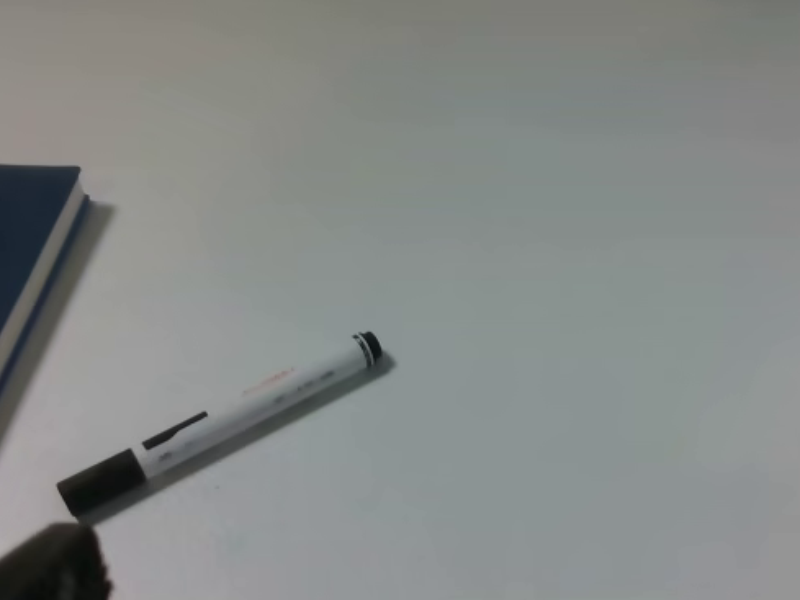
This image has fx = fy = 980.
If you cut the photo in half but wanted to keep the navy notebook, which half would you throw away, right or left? right
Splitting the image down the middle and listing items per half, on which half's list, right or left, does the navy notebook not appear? right
